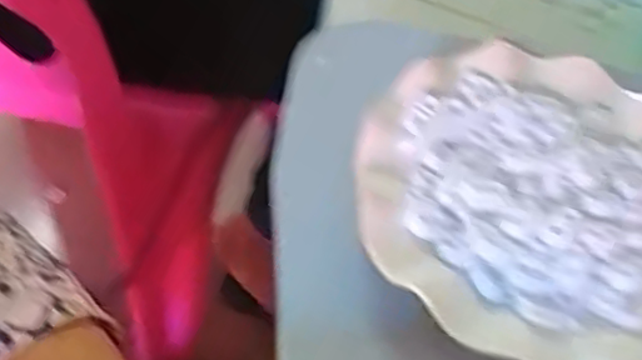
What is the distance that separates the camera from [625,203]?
0.334 meters

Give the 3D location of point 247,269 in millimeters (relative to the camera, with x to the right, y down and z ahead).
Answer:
(-102, 125, 1054)

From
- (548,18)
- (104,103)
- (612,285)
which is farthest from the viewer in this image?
(104,103)

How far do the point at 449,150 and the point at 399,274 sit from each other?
82 millimetres

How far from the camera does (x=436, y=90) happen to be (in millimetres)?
367

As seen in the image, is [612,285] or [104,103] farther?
[104,103]

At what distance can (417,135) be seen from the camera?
1.144 feet

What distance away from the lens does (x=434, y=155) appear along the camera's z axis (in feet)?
1.138

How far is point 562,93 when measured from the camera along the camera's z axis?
0.383m

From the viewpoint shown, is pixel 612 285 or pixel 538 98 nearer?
pixel 612 285

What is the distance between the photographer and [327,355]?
0.304m

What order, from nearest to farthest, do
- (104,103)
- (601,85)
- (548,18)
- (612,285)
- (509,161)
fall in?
(612,285) < (509,161) < (601,85) < (548,18) < (104,103)

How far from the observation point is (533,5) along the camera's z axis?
1.987ft

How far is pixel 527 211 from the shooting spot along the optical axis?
0.322 meters

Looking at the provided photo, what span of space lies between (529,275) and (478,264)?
2.2cm

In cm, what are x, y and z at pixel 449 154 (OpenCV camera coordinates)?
(6.1, -1.2, 35.1)

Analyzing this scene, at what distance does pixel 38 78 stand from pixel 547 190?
0.588 metres

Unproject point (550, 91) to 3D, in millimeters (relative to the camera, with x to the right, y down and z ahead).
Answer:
(119, -46, 382)

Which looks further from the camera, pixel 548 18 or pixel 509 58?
pixel 548 18

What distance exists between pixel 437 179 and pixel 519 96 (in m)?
0.072

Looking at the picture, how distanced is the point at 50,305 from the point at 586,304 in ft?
0.701

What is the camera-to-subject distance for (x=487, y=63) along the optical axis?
390 millimetres

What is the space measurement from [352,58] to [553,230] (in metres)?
0.148
